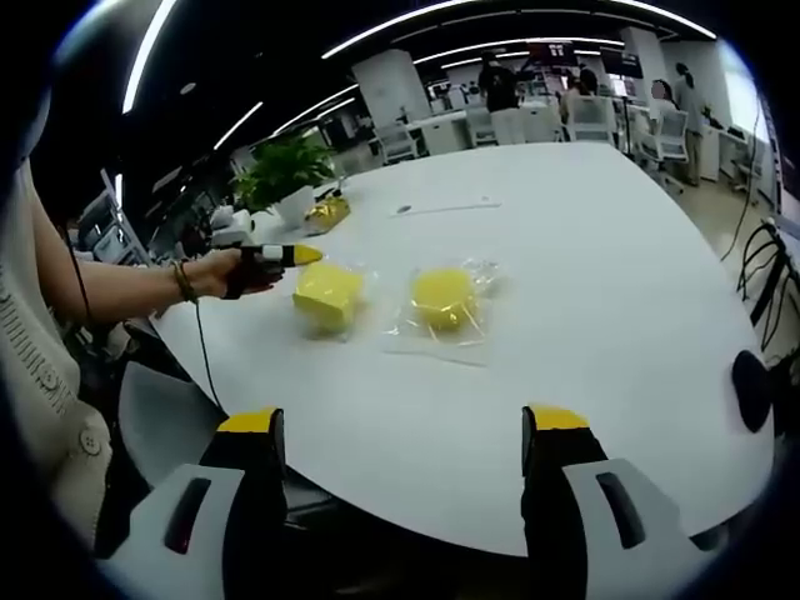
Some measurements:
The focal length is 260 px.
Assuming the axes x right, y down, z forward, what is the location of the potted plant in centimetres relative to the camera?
(-37.4, -43.0, 75.8)
